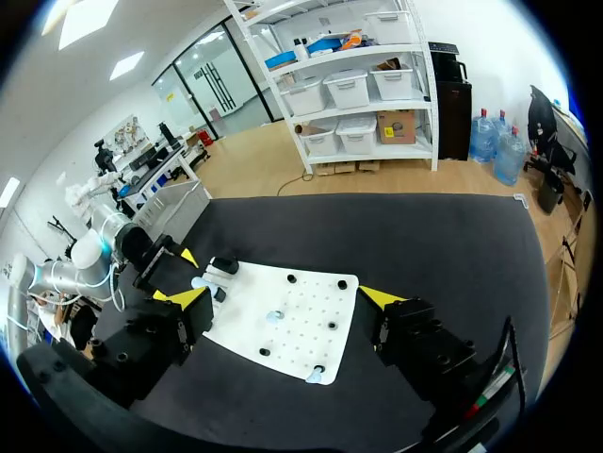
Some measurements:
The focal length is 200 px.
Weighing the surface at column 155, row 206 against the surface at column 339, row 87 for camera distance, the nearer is the surface at column 155, row 206.
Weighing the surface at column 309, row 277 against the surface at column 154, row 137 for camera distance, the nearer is the surface at column 309, row 277.
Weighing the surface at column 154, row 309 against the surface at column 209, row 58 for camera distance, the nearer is the surface at column 154, row 309.
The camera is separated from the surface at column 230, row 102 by 335.1 cm.
